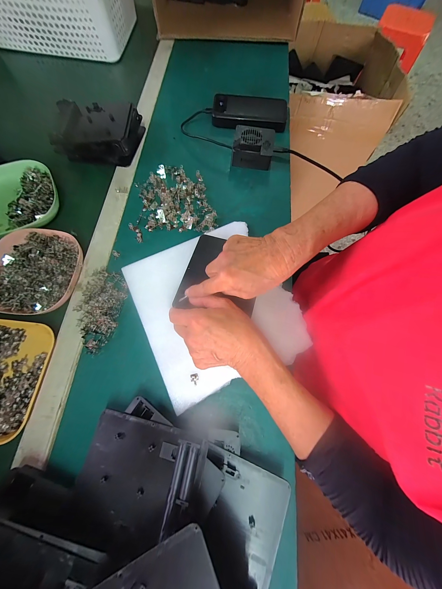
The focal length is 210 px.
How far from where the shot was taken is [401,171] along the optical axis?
24.7 cm

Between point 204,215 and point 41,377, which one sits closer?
point 41,377

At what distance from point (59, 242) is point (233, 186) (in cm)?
31.7

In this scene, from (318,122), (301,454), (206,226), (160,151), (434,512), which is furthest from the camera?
(318,122)

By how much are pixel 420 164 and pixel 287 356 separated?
0.279 m

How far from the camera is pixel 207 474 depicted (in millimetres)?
236

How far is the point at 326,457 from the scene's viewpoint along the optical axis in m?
0.227

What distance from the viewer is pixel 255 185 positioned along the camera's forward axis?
0.397 meters

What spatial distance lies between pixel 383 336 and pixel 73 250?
427 mm

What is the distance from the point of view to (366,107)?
2.194 ft

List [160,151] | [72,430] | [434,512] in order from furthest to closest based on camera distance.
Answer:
1. [160,151]
2. [72,430]
3. [434,512]

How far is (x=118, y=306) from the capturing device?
12.54 inches

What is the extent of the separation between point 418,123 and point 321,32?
4.002ft

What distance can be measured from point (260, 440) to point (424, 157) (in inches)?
15.34

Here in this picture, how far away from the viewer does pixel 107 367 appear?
0.969 ft

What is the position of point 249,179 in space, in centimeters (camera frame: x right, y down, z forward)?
(5.4, -22.6, 40.1)

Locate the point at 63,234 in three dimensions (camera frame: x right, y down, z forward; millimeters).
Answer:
(-258, -100, 338)

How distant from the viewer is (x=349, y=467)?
21.8cm

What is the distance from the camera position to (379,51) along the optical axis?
77.8cm

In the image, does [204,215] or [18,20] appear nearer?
[204,215]

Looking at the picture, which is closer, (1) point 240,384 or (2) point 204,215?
(1) point 240,384

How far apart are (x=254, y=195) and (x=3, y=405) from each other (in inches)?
19.35

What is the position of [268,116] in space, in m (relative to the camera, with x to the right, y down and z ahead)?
(0.099, -0.373, 0.424)
